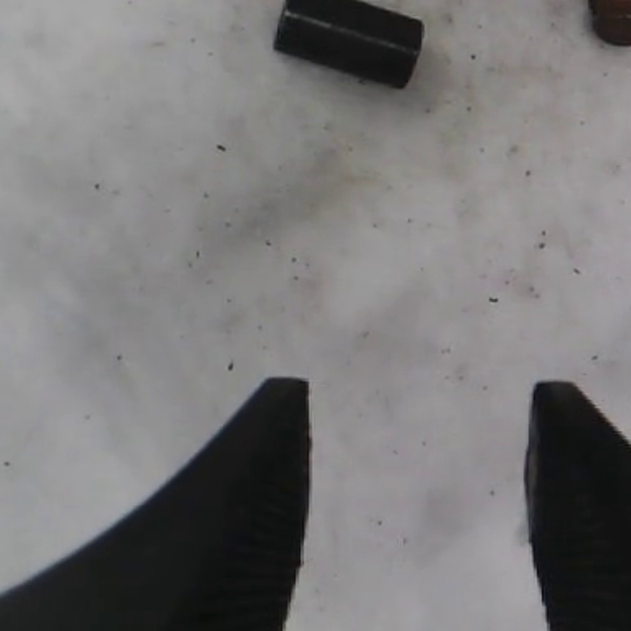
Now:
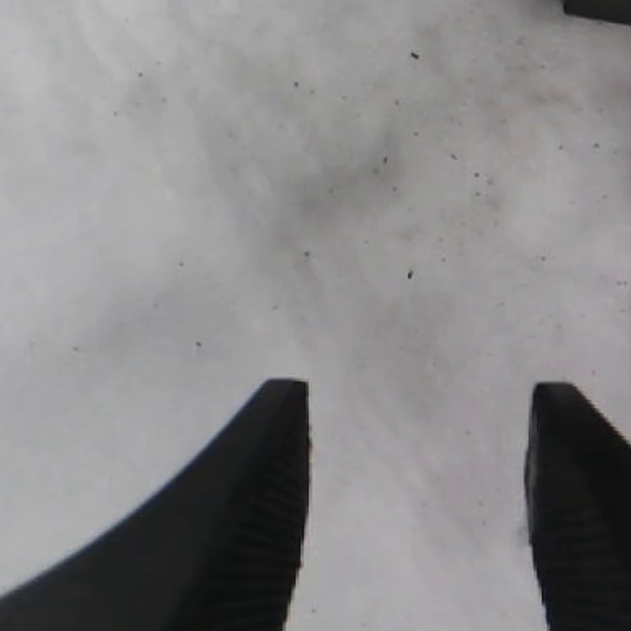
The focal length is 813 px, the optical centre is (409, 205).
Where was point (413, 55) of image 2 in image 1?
[220, 147]
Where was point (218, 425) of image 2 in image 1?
[34, 549]
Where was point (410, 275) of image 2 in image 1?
[231, 366]
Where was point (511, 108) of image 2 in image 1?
[322, 191]
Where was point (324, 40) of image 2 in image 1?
[125, 140]
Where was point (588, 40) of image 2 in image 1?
[392, 120]
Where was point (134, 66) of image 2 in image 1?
out of view
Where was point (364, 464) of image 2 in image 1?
hidden
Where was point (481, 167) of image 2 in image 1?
[297, 252]
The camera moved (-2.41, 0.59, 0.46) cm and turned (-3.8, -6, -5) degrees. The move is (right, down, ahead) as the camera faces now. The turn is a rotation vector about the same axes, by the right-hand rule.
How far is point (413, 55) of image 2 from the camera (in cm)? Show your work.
Same point in image 1: (220, 147)
Lens distortion: small
Without the rotation = (220, 147) rotated by (3.8, 6, 5) degrees = (315, 82)
Disparity in x = 315 - 413 = -98 px
Pixels from centre = 315 - 409 = -94 px
Depth = (focal length × move right - pixels from centre × move ahead) / disparity = (813 × (-2.41) - (-94) × 0.46) / (-98) = (-1959.33 - (-43.24)) / (-98) = -1916.09 / (-98) = 19.6 cm
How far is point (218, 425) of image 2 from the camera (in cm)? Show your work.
Same point in image 1: (34, 549)
Lens distortion: small
Without the rotation = (34, 549) rotated by (3.8, 6, 5) degrees = (116, 446)
Disparity in x = 116 - 218 = -102 px
Pixels from centre = 116 - 409 = -293 px
Depth = (focal length × move right - pixels from centre × move ahead) / disparity = (813 × (-2.41) - (-293) × 0.46) / (-102) = (-1959.33 - (-134.78)) / (-102) = -1824.55 / (-102) = 17.9 cm
